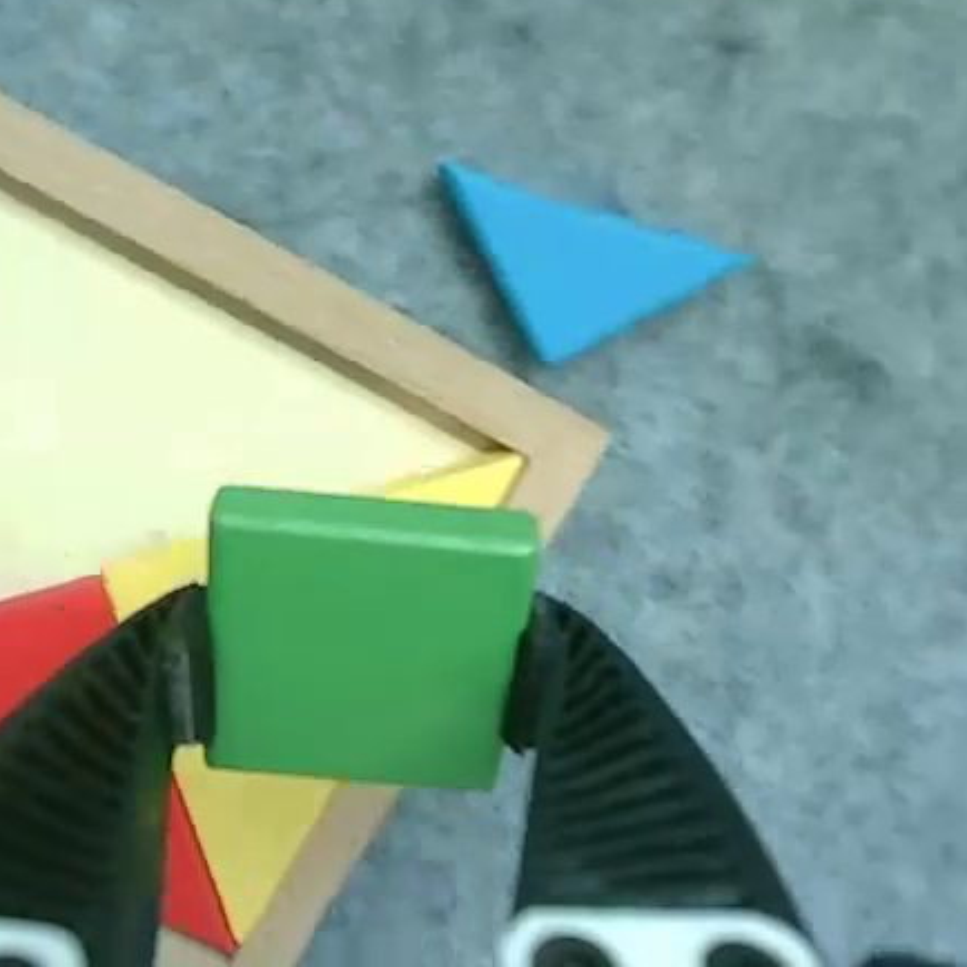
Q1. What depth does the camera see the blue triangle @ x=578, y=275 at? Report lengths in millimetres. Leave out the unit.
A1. 146

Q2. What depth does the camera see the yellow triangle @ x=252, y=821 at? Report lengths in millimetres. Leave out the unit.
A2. 162

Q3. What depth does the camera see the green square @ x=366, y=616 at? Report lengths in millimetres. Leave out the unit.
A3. 114

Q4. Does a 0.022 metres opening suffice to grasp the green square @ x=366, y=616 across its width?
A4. No

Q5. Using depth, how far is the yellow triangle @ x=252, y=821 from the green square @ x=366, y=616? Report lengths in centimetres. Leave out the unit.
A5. 6.6

